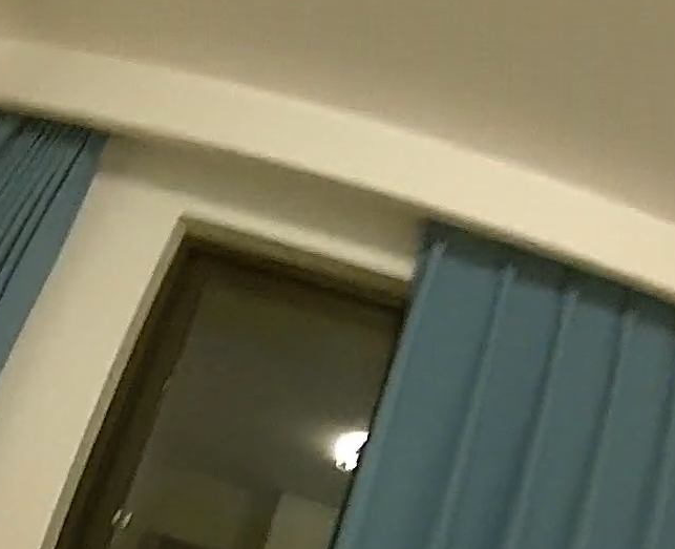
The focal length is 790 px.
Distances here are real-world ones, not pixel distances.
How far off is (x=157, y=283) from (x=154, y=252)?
84 mm

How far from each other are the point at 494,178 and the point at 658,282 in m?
0.476

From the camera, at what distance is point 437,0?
1589mm

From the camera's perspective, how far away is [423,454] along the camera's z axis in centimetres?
168.7

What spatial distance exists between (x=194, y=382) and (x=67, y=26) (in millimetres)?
1007

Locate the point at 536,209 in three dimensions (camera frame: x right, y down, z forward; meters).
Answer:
(0.484, -0.168, 1.886)

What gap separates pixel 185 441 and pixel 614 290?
1.162 m

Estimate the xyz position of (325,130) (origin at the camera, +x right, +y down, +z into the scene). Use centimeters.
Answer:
(-2.9, -35.9, 193.6)

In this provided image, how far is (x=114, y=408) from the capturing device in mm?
1898

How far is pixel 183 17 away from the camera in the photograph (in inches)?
71.55

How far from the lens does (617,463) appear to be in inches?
68.05

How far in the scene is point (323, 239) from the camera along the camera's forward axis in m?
2.031

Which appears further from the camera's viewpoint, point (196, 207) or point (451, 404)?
point (196, 207)

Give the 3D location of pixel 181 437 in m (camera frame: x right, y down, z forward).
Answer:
(-0.393, 0.400, 1.913)

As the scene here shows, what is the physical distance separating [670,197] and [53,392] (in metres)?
1.579

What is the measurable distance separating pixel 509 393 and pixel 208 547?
0.807 m

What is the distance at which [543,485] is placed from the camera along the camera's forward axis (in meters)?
1.689

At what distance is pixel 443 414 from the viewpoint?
1739 millimetres

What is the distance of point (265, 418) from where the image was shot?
1948mm
